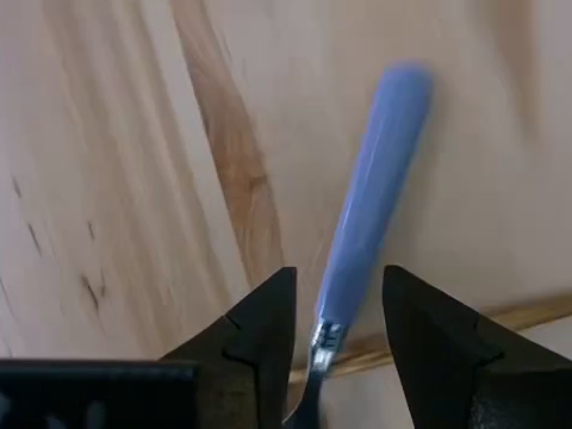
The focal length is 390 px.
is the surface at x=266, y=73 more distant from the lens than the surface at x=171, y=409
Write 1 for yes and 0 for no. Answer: 1
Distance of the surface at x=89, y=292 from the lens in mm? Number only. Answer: 126
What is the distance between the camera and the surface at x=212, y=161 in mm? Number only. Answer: 123
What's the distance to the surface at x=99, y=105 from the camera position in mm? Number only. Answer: 124
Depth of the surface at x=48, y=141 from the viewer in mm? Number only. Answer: 125
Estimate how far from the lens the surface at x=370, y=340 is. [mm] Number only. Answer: 123
